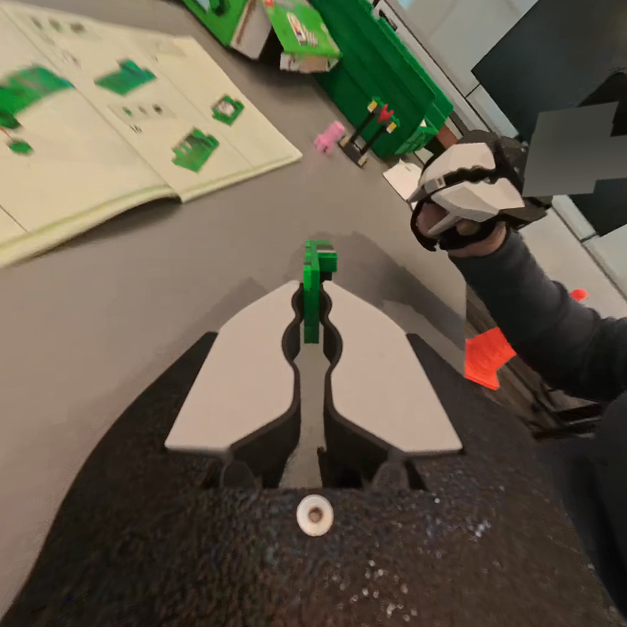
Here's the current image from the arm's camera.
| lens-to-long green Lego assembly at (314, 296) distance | 0.126 m |
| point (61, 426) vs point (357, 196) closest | point (61, 426) |
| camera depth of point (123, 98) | 0.226 m |
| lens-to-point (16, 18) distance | 0.200 m |
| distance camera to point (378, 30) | 0.471 m |
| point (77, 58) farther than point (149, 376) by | 0.065 m |
